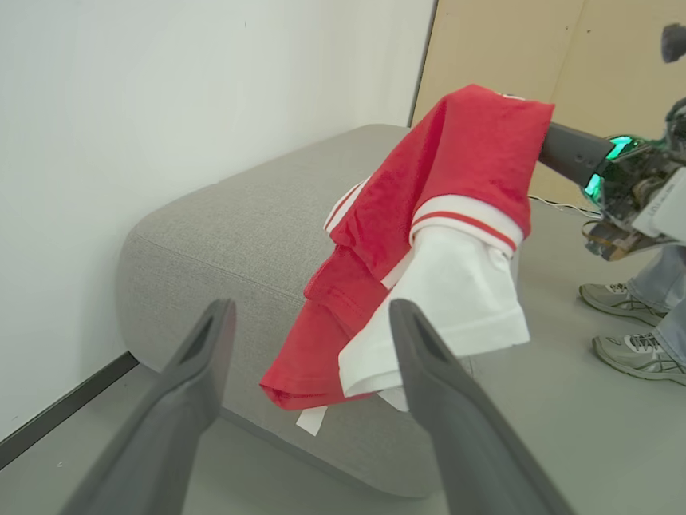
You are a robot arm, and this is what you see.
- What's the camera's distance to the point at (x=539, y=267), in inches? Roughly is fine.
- 51 inches
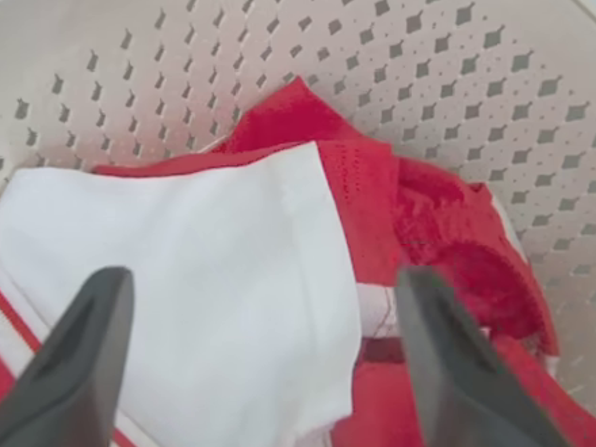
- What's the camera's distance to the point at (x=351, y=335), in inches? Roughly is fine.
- 8 inches
